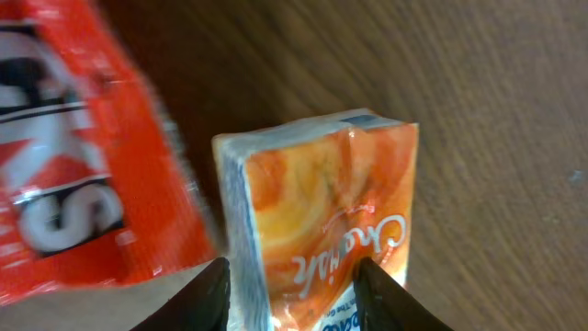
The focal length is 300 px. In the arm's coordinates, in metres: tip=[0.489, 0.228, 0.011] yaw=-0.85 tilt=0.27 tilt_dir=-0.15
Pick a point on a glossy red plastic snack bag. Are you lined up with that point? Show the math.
Glossy red plastic snack bag: pixel (107, 226)
Spot straight below the gripper: (290, 273)
Offset right in the picture: about -0.050 m
Offset up in the picture: about 0.022 m
Picture right, in the arm's axes = (cos(yaw), sin(yaw)) = (cos(-0.85), sin(-0.85)) = (0.660, -0.751)
Picture up, in the arm's axes = (-sin(yaw), cos(yaw)) = (0.751, 0.660)
Move = offset right * picture right + offset up * picture up = -0.050 * (0.660, -0.751) + 0.022 * (0.751, 0.660) = (-0.016, 0.052) m
New position = tip + move = (0.489, 0.228) + (-0.016, 0.052) = (0.473, 0.280) m
Distance to move = sqrt((-0.016)^2 + 0.052^2) = 0.054 m
Lined up (within 0.02 m)? 0.054 >= 0.02, so no
